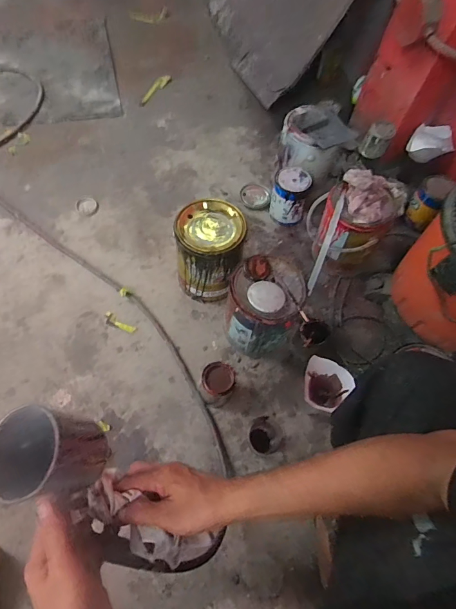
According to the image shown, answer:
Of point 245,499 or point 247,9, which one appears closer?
point 245,499

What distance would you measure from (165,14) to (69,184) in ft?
3.532

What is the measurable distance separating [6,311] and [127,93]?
92.3cm

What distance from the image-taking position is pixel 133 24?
1.668m

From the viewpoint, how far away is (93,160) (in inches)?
47.66

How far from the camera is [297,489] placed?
0.417 m

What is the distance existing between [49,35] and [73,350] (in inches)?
53.36

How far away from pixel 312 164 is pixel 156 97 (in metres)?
0.680

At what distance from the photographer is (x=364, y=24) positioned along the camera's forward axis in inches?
49.81

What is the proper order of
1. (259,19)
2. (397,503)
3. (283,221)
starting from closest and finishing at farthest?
(397,503) < (283,221) < (259,19)

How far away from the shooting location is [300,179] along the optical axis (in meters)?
1.061

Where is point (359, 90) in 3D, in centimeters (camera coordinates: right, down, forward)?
(44.0, -71.7, 128.8)

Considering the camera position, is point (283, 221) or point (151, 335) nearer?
point (151, 335)

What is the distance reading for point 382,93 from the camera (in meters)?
1.180

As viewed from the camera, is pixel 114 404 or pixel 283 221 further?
pixel 283 221

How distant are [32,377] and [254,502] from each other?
25.37 inches

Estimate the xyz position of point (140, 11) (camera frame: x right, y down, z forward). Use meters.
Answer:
(-0.387, -1.287, 1.690)

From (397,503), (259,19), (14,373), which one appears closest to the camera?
(397,503)

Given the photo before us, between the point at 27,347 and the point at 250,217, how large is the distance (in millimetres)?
697

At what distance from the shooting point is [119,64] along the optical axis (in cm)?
147.3

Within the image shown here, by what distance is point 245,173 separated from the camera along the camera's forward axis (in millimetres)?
1226

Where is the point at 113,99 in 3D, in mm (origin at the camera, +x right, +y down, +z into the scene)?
(-407, -725, 1360)

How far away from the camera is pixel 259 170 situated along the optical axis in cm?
122.6
